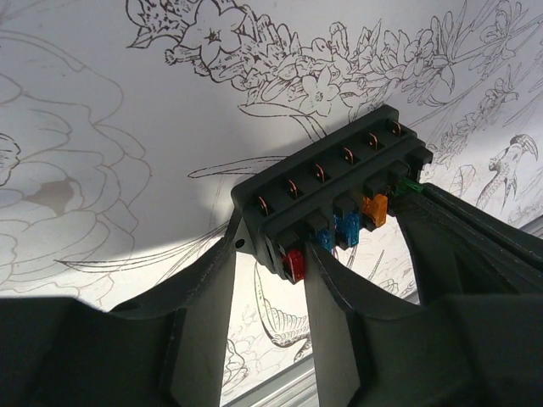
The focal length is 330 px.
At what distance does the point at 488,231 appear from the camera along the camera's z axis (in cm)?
13.2

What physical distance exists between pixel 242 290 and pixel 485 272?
0.121 m

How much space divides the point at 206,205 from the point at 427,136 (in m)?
0.148

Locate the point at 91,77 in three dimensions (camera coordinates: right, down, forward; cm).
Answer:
(-5.1, -3.6, 9.3)

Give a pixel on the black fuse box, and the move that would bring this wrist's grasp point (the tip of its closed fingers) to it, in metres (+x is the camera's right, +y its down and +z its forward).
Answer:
(330, 183), offset (0.032, -0.027, -0.003)

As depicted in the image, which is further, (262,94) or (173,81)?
(262,94)

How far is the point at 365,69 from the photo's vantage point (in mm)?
148

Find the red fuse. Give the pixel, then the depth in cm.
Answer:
(293, 265), 13.8 cm

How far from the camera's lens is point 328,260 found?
111 millimetres

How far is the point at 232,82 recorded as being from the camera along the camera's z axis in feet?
0.386

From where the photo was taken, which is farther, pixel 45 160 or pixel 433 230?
pixel 433 230

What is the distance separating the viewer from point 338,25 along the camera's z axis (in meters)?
0.128

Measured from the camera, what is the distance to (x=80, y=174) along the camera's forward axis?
10.6 cm

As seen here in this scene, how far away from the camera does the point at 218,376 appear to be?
0.352ft

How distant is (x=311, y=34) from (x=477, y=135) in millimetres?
185

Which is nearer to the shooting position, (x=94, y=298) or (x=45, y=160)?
(x=45, y=160)

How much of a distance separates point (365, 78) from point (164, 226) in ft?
0.363

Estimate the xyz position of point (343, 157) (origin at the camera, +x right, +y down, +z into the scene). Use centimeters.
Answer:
(3.3, -2.2, 15.5)

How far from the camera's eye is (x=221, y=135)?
12.7 cm
